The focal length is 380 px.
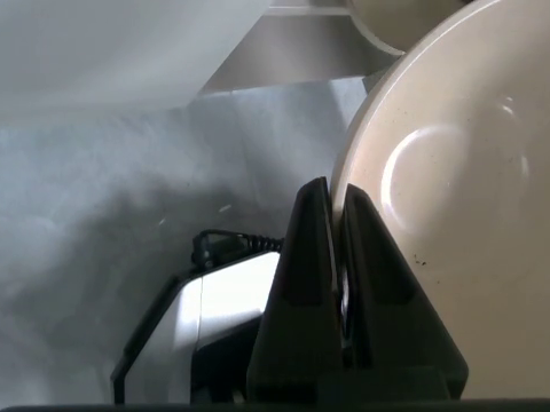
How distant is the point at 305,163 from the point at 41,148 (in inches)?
19.93

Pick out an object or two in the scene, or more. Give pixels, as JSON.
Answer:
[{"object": "bowl", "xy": [513, 195]}]

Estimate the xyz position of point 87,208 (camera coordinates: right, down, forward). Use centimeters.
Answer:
(-32.9, 0.5, 68.4)

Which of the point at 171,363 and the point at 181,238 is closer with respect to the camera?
the point at 171,363

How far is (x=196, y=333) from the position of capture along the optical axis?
1.720 ft

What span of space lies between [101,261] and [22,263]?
0.117 meters

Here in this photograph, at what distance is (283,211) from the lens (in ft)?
2.757

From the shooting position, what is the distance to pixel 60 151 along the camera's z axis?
0.665 m

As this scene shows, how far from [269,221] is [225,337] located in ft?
1.085

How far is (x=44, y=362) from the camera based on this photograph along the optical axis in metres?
0.661

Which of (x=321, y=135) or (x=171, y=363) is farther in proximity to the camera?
(x=321, y=135)

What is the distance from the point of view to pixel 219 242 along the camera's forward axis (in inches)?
22.36

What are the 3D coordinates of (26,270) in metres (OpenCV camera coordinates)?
(-0.411, 0.108, 0.650)

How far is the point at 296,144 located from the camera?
854 mm

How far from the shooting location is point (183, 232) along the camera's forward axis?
75.2 centimetres

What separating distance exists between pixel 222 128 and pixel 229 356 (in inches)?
17.71

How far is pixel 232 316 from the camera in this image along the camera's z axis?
1.781ft

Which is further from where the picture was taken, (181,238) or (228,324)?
(181,238)
